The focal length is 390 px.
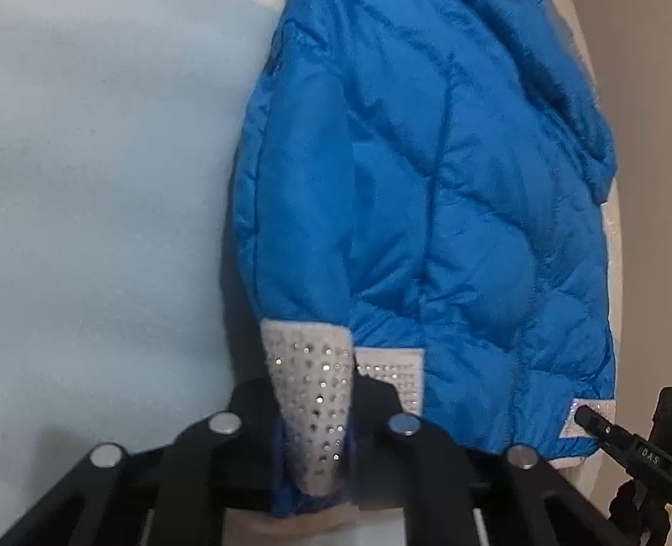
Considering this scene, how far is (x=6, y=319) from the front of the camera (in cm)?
8.0

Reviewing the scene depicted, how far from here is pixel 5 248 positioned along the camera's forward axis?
81 mm

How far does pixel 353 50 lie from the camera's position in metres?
0.142

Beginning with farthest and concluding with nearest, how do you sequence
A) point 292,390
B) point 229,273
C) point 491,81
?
point 491,81 → point 229,273 → point 292,390

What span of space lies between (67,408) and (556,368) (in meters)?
0.312

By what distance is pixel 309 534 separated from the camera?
13.8 cm

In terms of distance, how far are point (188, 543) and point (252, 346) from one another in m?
0.087

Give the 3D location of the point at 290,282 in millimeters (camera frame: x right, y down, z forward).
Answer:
(-11, 2, 94)

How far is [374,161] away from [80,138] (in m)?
0.107

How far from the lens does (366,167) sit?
0.143 m

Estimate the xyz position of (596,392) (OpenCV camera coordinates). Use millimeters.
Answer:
(264, 121, 311)

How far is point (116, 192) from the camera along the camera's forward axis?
0.103 m

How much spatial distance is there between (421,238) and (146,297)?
4.24 inches

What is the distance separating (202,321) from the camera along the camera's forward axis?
11.9cm

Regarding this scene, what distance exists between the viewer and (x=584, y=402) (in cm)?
29.3

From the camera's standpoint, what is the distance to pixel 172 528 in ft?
0.153

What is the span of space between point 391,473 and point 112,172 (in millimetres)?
113

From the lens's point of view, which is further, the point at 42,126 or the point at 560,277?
the point at 560,277

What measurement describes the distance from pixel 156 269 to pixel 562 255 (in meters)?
0.276

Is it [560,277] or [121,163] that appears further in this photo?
[560,277]

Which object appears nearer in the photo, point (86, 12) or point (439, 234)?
point (86, 12)

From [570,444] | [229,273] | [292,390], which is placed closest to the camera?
[292,390]

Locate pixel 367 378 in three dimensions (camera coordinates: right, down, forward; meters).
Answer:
(0.009, 0.028, 0.100)
